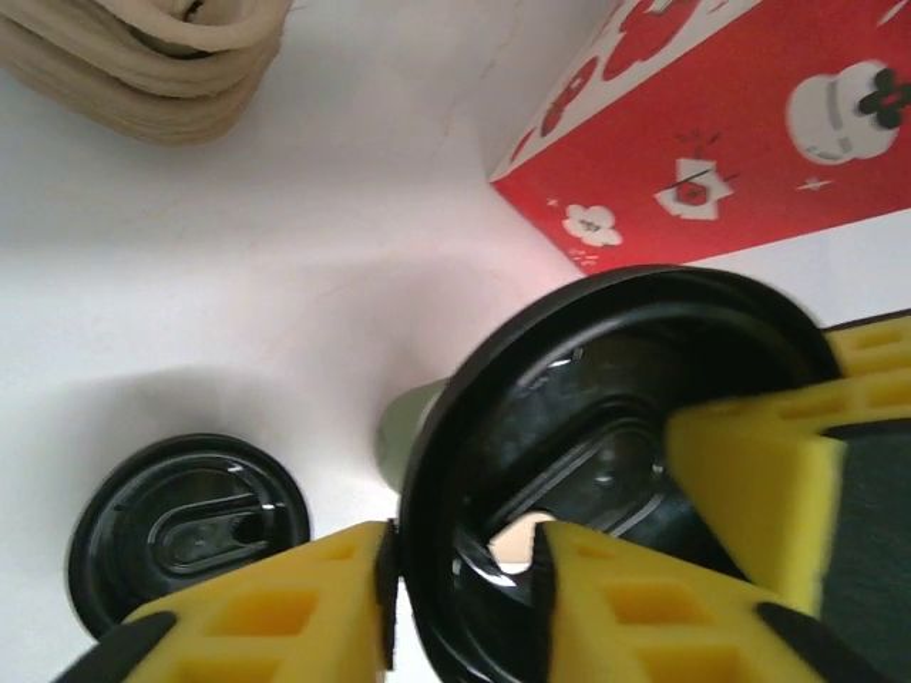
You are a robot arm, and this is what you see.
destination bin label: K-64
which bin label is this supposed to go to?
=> bin K-64
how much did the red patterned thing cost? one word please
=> unknown
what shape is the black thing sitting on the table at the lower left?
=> round, like a disc
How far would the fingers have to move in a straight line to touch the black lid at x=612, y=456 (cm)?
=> 4.1 cm
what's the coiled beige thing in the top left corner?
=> a bundle of rope or cord
